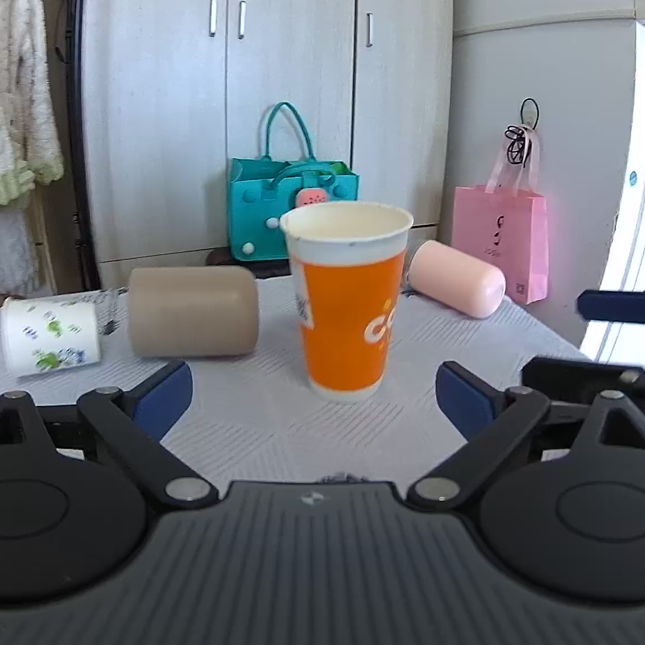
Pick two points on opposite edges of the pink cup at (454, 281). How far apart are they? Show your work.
True size ≈ 6.2 cm
Endpoints: (444, 306), (466, 254)
Apparent size = √((466 − 444)² + (306 − 254)²) = 56 px
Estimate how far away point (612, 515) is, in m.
0.043
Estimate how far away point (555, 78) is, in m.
0.822
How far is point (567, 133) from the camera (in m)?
0.820
